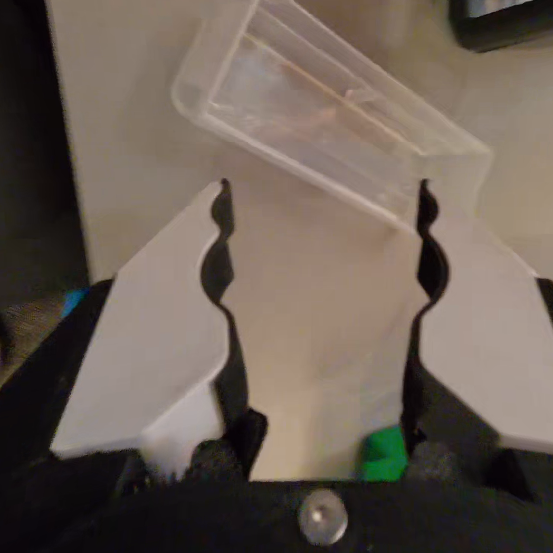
Determine whether the spot at 546,133 is positioned at a distance of less than 11 cm from the camera. Return a boolean.
False
how far behind the spot at 27,416, depth-wise, is the spot at 293,472? Tell me briefly.
It's 19.6 cm farther away.
Order the spot at 130,112 and the spot at 67,367 by distance to the camera: which is closest? Tell me briefly.
The spot at 67,367 is nearer.
